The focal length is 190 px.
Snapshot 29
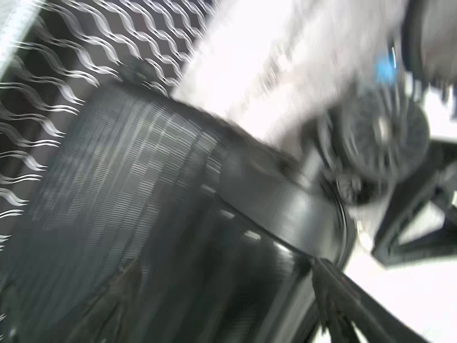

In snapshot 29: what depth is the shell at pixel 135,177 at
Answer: 20.3 centimeters
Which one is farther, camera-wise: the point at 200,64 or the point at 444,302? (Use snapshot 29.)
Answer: the point at 200,64
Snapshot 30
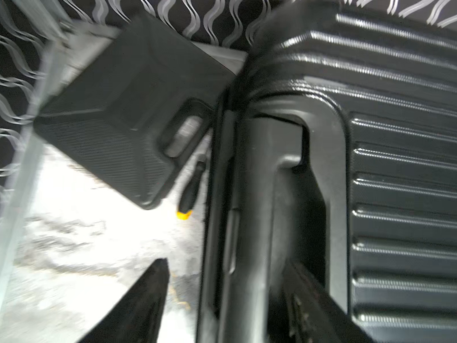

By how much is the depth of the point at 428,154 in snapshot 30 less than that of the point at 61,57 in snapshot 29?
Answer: 25.3 centimeters
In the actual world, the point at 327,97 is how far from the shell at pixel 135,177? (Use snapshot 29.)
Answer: 30.8 centimeters
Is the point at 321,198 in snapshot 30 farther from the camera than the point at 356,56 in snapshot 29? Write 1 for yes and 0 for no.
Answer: 0
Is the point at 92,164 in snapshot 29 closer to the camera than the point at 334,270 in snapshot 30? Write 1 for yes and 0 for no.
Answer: 0
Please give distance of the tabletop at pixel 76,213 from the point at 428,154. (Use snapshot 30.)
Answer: 40.2 centimeters
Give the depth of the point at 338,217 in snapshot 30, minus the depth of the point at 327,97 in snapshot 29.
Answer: -18.7 centimeters
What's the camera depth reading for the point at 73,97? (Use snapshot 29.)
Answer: 42.8 centimeters
